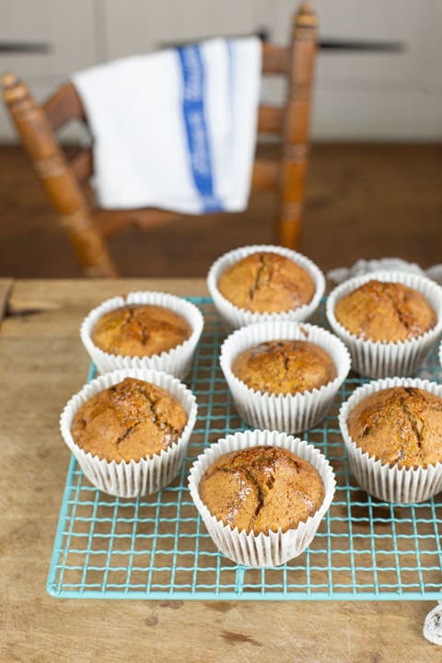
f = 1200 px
Q: Could a parallel gripper set to 100 millimetres close around the white paper cupcake liner at (272, 540)?
A: Yes.
Q: Measure the width of the muffin at (261, 494) from the image. Tell me briefly.
A: To fit around the muffin at (261, 494), the fingers should spread 72 millimetres.
Q: Guess the length of the golden brown muffin top at (261, 489). Tell me briefly.
A: The real-world length of the golden brown muffin top at (261, 489) comes to approximately 63 millimetres.
